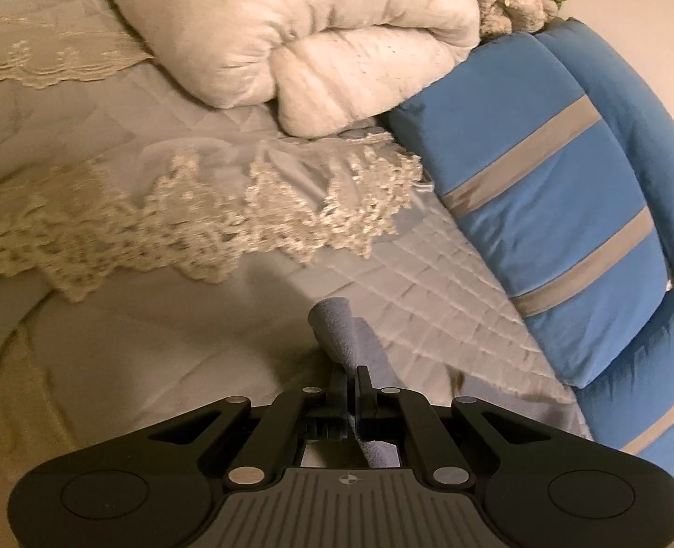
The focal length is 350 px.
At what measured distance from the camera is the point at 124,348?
0.141 m

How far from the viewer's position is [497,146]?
43.8 cm

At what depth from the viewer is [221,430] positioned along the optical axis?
0.240ft

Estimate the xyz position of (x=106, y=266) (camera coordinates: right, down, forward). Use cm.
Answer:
(-11.9, -0.5, 15.1)

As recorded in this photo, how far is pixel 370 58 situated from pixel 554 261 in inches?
15.23

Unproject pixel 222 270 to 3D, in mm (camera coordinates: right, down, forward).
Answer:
(-65, -2, 191)

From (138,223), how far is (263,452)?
0.504 ft

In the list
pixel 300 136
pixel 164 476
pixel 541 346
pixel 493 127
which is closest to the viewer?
pixel 164 476

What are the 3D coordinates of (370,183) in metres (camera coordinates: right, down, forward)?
(0.035, -0.096, 0.357)

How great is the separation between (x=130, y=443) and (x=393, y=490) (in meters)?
0.059

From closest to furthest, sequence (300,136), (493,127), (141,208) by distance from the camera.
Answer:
1. (141,208)
2. (300,136)
3. (493,127)

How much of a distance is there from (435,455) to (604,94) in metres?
0.733

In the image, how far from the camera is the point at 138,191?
174 mm

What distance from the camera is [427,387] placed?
0.262 metres

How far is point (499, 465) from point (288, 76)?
1.148 feet

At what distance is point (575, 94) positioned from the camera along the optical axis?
1.309 feet

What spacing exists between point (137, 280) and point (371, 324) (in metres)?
0.167

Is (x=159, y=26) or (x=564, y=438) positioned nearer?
(x=564, y=438)

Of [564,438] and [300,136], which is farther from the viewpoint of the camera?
[300,136]

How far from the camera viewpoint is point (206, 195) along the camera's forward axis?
0.202m

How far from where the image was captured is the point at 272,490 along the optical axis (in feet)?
0.181

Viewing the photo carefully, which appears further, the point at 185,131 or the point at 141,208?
the point at 185,131

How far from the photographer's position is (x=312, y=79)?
0.312 metres
